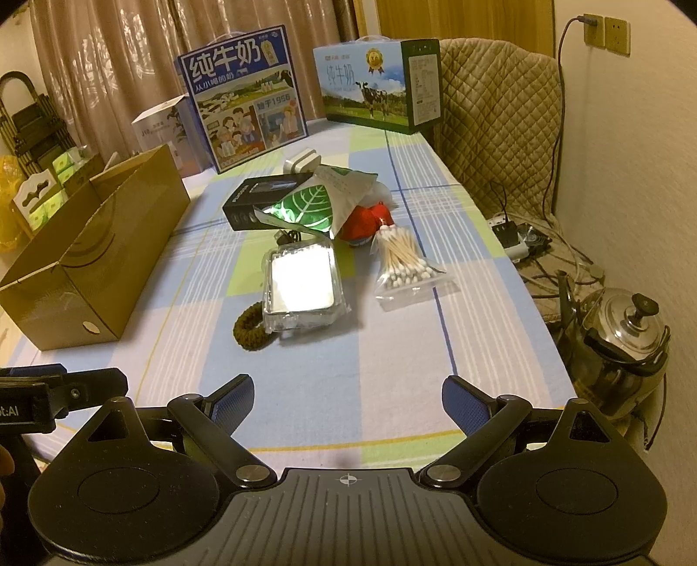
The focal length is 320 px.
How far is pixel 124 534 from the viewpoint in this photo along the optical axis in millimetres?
33

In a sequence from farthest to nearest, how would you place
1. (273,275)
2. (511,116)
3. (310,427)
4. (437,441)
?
(511,116)
(273,275)
(310,427)
(437,441)

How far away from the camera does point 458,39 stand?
57.8 centimetres

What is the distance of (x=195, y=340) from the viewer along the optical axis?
31.1cm

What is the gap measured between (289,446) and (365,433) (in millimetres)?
57

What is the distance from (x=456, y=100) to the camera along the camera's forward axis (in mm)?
671

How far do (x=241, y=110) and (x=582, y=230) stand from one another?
36.27 inches

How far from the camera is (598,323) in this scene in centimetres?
42.4

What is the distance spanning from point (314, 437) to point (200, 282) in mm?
253

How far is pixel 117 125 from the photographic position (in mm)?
1343

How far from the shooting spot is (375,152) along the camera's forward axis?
56.1 cm

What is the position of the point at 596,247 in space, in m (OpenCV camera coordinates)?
(0.671, -0.147, 0.690)

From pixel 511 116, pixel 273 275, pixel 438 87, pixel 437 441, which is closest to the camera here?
pixel 437 441

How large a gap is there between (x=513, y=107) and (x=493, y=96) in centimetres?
6.7

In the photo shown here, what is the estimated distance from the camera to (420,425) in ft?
0.72

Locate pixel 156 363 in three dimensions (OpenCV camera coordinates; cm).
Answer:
(-20.2, 6.6, 29.5)

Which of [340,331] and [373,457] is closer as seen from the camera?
[373,457]

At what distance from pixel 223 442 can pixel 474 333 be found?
241 millimetres

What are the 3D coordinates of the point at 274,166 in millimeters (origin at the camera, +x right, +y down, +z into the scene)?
(-146, -264, 591)

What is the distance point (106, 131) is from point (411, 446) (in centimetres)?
219.7

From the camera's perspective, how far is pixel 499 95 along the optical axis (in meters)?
0.66

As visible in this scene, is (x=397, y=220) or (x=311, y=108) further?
(x=311, y=108)

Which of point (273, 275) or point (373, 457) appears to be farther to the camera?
point (273, 275)
